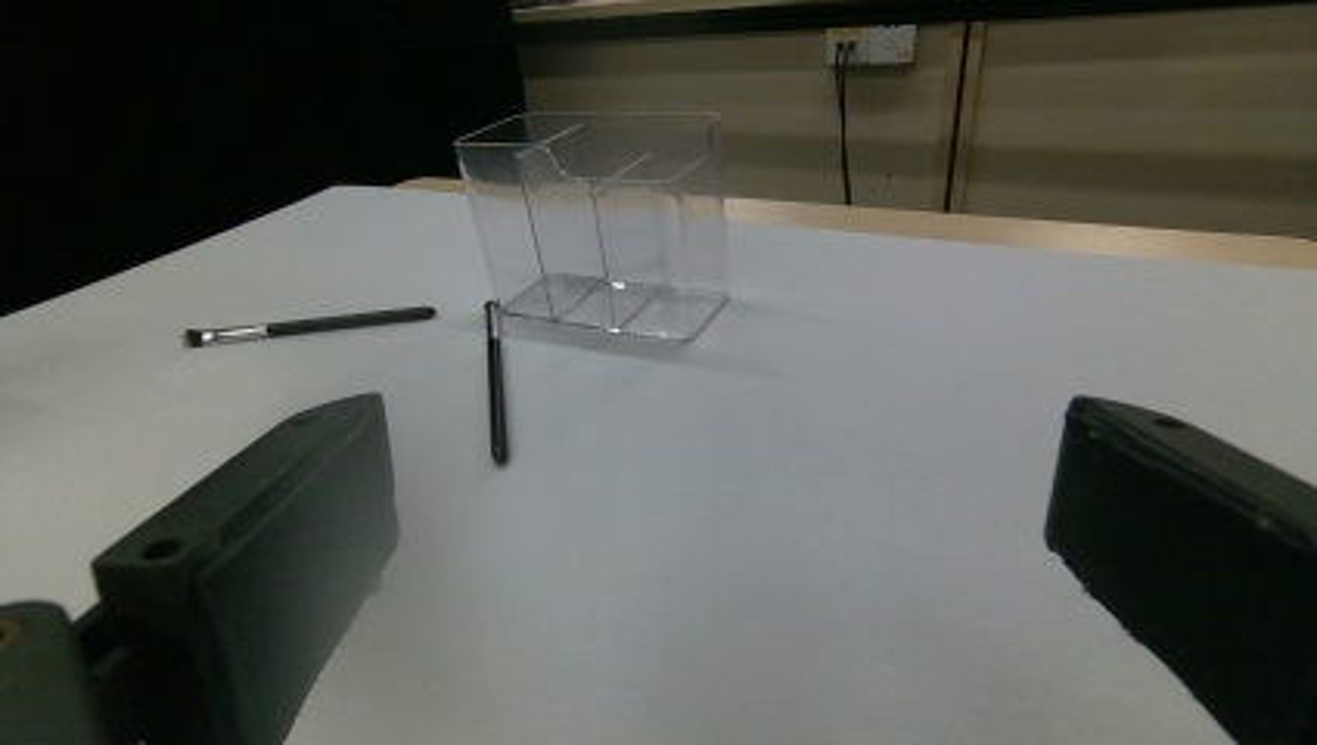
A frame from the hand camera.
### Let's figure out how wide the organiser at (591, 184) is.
approximately 13.3 cm

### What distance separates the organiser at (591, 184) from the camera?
approximately 31.6 cm

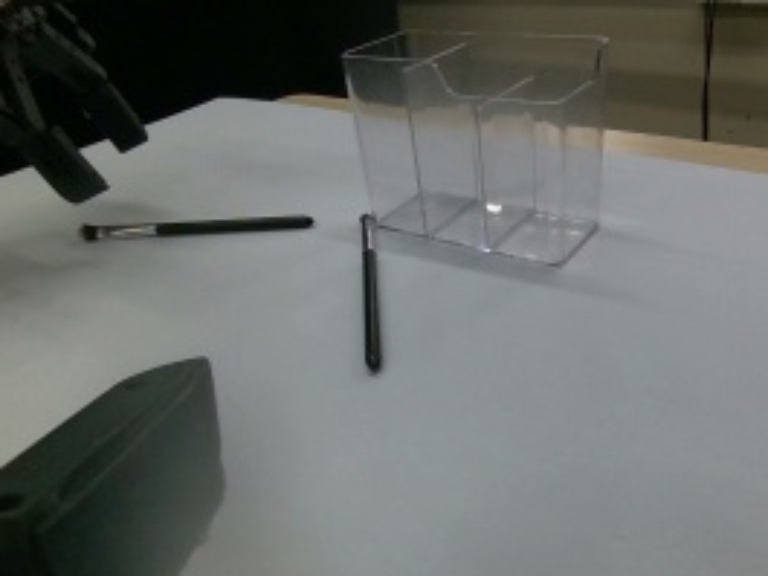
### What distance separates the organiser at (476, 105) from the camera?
approximately 29.7 cm

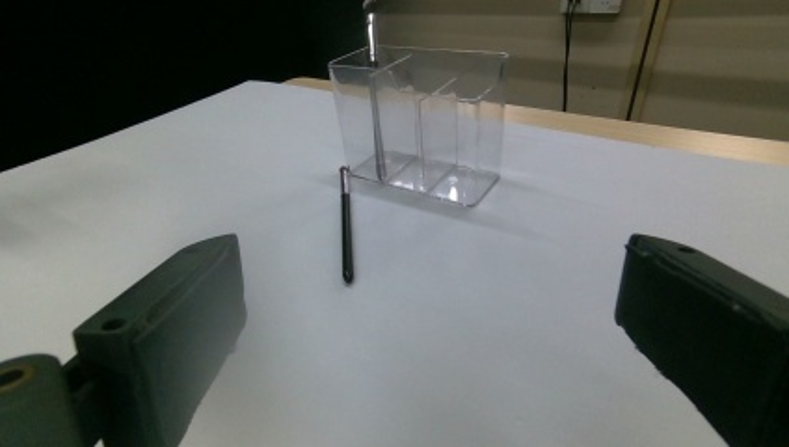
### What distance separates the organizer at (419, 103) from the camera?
approximately 28.4 cm

